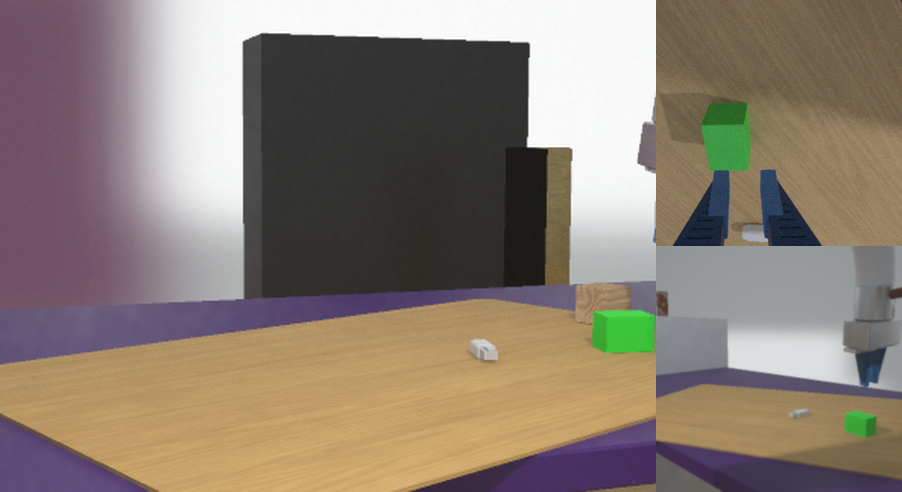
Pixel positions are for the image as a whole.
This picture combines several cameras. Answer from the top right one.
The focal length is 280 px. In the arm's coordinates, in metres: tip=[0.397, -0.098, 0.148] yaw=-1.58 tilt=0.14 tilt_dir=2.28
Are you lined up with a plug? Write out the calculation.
Plug: at (753, 233)
Going straight down, the gripper lands at: (755, 96)
Gap right in the image ~ 0.000 m
Gap up in the image ~ -0.154 m
Image right, in the arm's axes = (cos(yaw), sin(yaw)) = (cos(-1.58), sin(-1.58)) = (-0.009, -1.000)
Image up, in the arm's axes = (-sin(yaw), cos(yaw)) = (1.000, -0.009)
Move = gap right * image right + gap up * image up = 0.000 * (-0.009, -1.000) + (-0.154) * (1.000, -0.009) = (-0.154, 0.001) m
New position = tip + move = (0.397, -0.098) + (-0.154, 0.001) = (0.243, -0.097) m
Distance to move = sqrt((-0.154)**2 + 0.001**2) = 0.154 m
Lined up (within 0.02 m)? 0.154 >= 0.02, so no
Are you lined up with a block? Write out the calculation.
Block: at (727, 137)
Going straight down, the gripper lands at: (755, 96)
Gap right in the image ~ -0.019 m
Gap up in the image ~ -0.017 m
Image right, in the arm's axes = (cos(yaw), sin(yaw)) = (cos(-1.58), sin(-1.58)) = (-0.009, -1.000)
Image up, in the arm's axes = (-sin(yaw), cos(yaw)) = (1.000, -0.009)
Move = gap right * image right + gap up * image up = -0.019 * (-0.009, -1.000) + (-0.017) * (1.000, -0.009) = (-0.017, 0.019) m
New position = tip + move = (0.397, -0.098) + (-0.017, 0.019) = (0.380, -0.079) m
Distance to move = sqrt((-0.017)**2 + 0.019**2) = 0.025 m
Lined up (within 0.02 m)? 0.025 >= 0.02, so no
